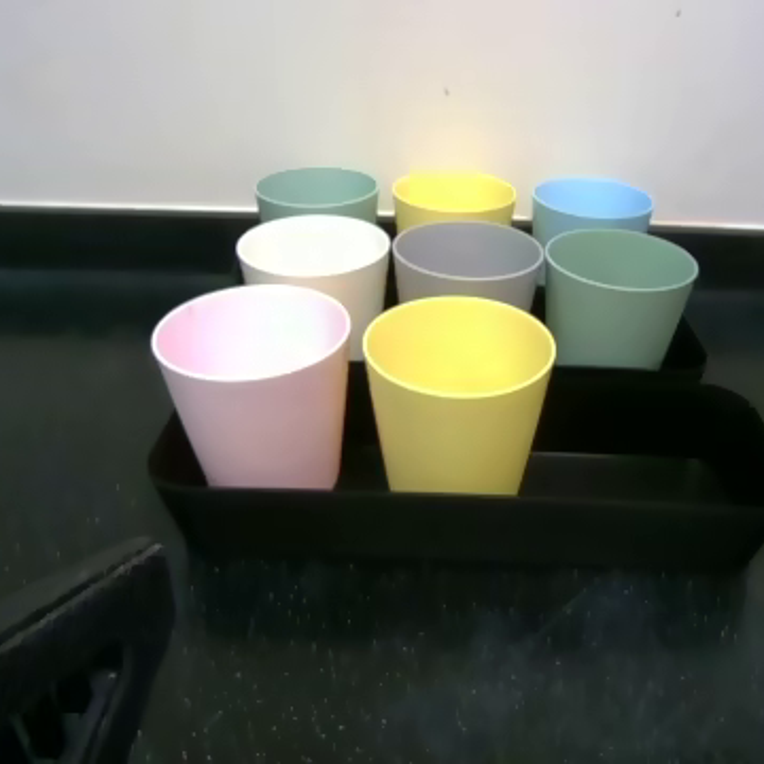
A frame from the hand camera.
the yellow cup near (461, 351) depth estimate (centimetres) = 30.2
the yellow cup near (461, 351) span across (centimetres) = 6.3
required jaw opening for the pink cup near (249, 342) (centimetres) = 6.6
